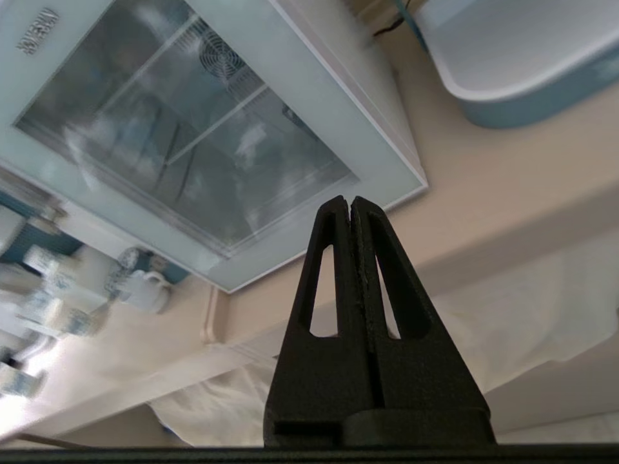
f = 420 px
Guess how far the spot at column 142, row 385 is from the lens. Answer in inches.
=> 32.3 in.
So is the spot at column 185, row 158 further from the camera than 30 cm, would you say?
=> Yep.
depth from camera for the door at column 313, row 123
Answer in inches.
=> 19.0 in.
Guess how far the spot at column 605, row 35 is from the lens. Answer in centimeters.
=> 43.4 cm.
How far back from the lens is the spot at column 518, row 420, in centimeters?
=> 100.4 cm.
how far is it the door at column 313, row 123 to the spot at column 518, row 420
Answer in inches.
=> 36.5 in.
